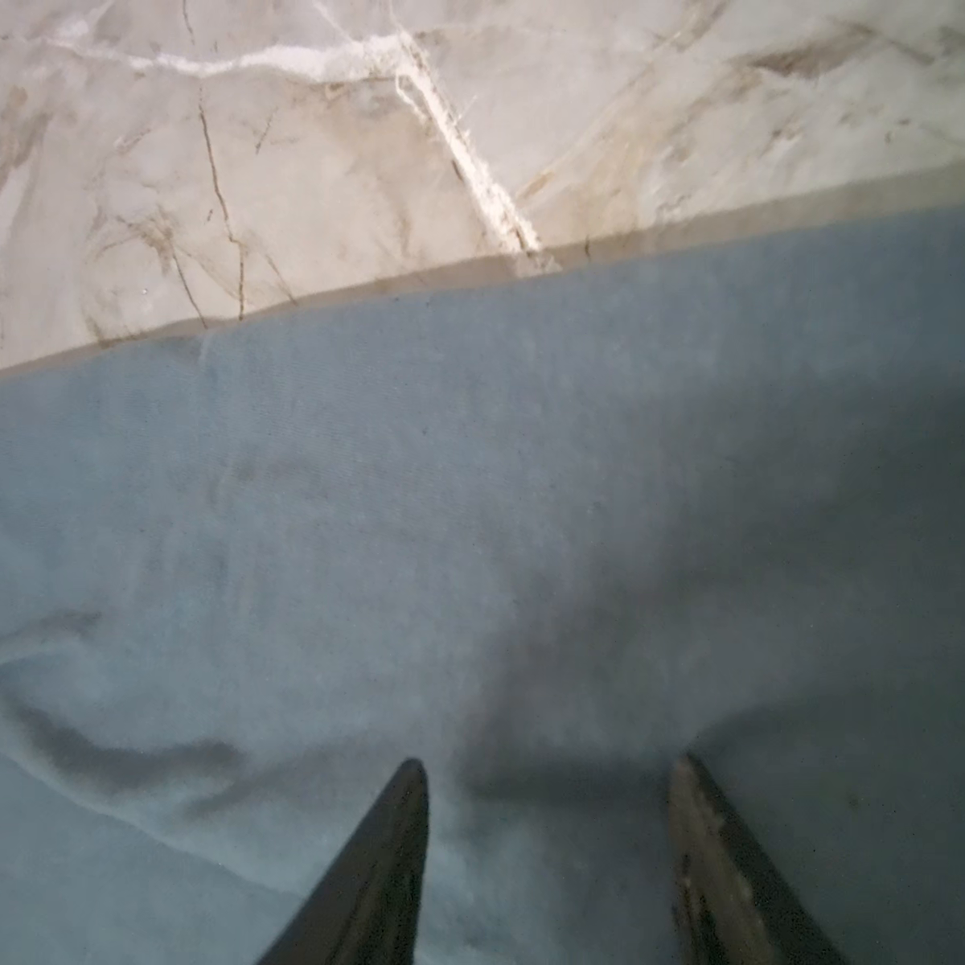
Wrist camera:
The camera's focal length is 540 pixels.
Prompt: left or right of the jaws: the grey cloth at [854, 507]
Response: right

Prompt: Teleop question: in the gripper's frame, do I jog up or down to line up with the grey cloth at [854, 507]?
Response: up

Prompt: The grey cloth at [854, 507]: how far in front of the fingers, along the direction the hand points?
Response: 0.019 m

